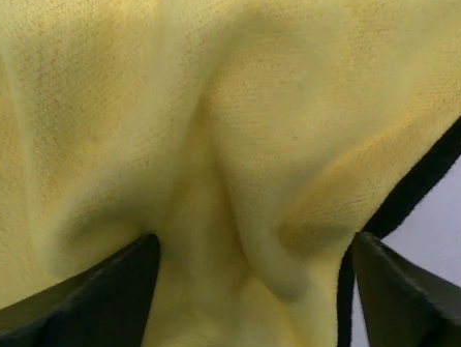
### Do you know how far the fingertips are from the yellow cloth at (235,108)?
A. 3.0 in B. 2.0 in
B. 2.0 in

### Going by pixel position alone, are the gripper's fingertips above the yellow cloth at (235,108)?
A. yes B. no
B. no

